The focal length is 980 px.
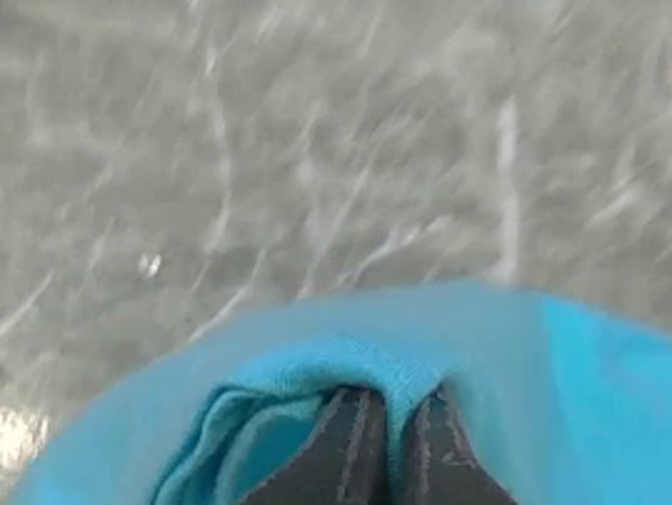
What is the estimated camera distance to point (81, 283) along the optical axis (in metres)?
0.360

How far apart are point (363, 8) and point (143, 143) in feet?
0.373

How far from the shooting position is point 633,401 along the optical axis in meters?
0.386

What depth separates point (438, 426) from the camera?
11.8 cm

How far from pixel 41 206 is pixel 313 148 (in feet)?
0.347

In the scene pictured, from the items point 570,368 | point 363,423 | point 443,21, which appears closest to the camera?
point 363,423

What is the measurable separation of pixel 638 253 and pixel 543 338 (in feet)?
0.250

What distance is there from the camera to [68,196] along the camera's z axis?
36.7cm

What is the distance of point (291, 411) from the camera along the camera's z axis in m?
0.146

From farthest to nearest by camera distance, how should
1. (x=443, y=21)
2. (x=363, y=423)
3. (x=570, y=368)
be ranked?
(x=443, y=21) > (x=570, y=368) > (x=363, y=423)

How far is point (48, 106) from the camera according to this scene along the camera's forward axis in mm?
373

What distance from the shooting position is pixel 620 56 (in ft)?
1.504

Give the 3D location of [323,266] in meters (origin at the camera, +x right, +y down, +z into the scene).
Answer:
(-0.004, 0.006, 0.388)

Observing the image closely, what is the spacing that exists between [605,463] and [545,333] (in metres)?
0.058

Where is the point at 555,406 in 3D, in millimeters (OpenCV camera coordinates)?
(86, 60, 375)

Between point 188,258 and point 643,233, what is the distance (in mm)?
205

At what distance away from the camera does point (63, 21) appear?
1.256ft

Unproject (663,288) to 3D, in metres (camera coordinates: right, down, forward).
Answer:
(0.149, 0.016, 0.433)

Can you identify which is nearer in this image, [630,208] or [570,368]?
[570,368]

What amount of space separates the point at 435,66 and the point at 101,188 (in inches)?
5.99

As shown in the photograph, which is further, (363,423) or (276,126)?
(276,126)

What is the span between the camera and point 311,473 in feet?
0.335
